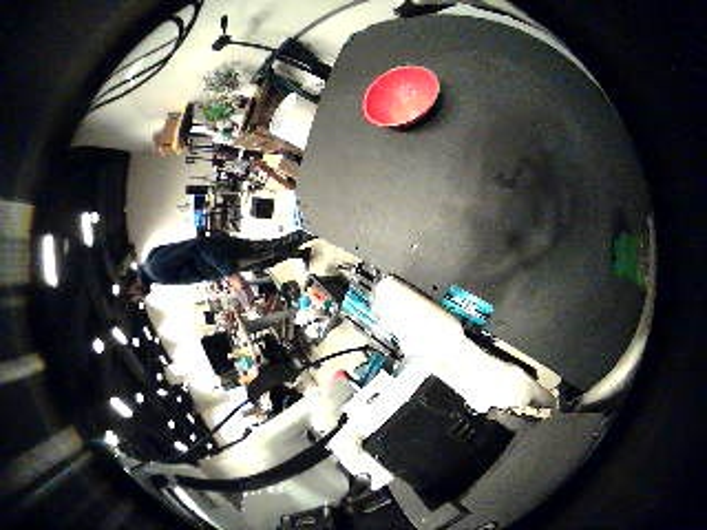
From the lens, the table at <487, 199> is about twenty-three centimetres away.
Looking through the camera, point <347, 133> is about thirty-nine centimetres away.
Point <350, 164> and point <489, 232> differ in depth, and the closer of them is point <489, 232>.
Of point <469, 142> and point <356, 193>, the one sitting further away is point <356, 193>.
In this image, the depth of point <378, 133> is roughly thirty-four centimetres.
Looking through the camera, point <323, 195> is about forty-seven centimetres away.
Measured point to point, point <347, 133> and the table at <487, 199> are thirty-seven centimetres apart.
